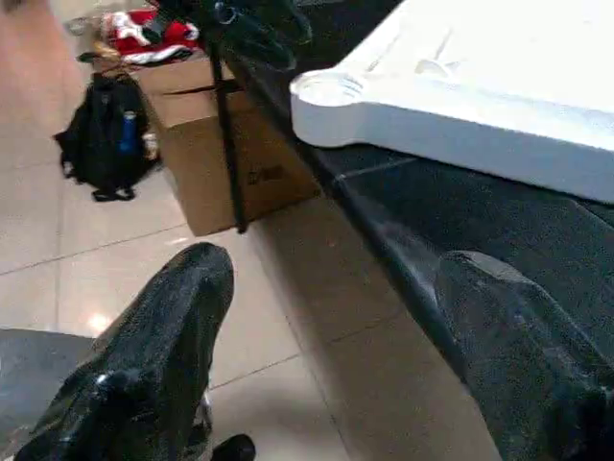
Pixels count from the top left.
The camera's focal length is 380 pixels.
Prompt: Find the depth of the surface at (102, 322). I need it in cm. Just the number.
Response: 88.3

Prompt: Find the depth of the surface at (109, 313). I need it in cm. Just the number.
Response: 89.9

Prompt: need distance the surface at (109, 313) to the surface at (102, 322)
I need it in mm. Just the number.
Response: 25

